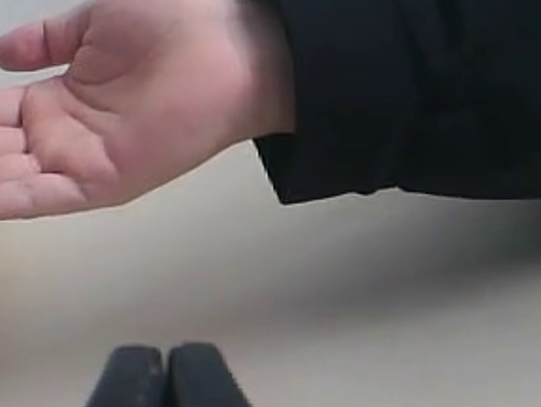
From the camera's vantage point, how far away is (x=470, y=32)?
32.5 centimetres

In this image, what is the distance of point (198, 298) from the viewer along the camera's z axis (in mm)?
444

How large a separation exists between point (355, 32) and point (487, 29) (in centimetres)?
4.5

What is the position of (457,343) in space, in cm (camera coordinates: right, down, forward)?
(7.5, 5.7, 39.5)

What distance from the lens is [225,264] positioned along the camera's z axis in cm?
46.2

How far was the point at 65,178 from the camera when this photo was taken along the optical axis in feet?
1.075

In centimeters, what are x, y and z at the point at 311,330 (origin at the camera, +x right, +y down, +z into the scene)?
(1.7, 5.5, 41.4)

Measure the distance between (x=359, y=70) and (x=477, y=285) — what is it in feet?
0.472

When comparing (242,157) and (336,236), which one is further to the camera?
(242,157)

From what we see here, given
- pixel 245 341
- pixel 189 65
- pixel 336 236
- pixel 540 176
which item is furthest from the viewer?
pixel 336 236

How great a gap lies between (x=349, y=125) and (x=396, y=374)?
115 millimetres

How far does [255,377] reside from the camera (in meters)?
0.396

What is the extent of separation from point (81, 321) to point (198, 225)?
3.36 inches

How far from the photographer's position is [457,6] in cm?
32.5

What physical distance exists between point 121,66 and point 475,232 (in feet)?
0.658

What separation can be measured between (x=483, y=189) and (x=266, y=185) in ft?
0.584

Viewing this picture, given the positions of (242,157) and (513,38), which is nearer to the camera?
(513,38)

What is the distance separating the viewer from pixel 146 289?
0.458 meters

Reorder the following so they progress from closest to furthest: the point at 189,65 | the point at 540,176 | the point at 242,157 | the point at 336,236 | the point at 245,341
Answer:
the point at 189,65
the point at 540,176
the point at 245,341
the point at 336,236
the point at 242,157

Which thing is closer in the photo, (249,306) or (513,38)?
(513,38)

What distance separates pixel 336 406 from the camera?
377mm

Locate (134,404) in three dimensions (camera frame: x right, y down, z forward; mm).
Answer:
(-14, 21, 98)

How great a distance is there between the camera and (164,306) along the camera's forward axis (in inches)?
17.50
